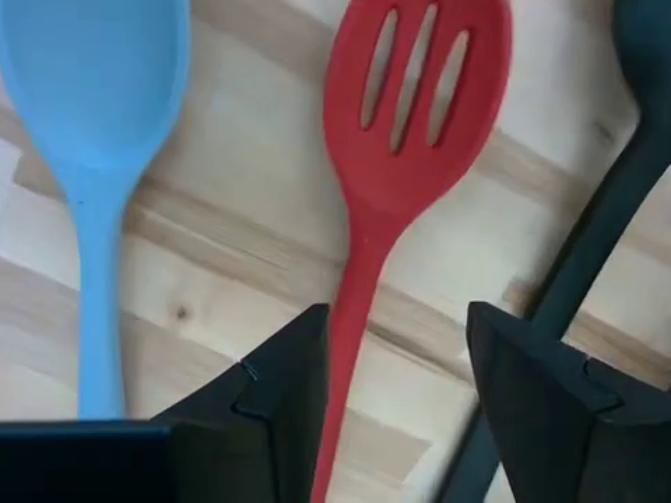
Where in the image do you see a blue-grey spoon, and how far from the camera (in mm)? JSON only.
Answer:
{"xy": [90, 155], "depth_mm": 151}

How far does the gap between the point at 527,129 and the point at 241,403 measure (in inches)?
5.61

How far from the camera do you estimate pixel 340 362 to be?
185 mm

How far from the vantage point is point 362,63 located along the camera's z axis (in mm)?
153

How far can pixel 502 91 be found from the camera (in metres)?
0.151

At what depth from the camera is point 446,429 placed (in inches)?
7.99

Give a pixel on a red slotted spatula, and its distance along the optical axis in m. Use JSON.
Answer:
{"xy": [403, 127], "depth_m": 0.162}

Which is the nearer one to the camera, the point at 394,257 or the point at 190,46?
the point at 190,46

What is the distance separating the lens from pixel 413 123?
6.29 inches

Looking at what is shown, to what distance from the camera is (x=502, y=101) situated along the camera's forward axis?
0.500ft

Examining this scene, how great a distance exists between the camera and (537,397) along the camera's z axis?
0.242 feet

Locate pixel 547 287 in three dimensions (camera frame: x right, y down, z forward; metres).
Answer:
(0.084, 0.014, 0.176)

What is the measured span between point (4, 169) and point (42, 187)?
0.045 ft

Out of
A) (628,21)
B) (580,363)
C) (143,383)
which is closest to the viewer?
(580,363)

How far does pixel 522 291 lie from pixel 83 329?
0.169 meters

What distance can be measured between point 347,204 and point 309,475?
101 millimetres

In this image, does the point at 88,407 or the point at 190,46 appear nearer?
the point at 190,46

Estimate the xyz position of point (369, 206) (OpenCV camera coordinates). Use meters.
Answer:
(0.013, -0.016, 0.164)

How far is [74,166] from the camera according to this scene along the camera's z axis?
152mm
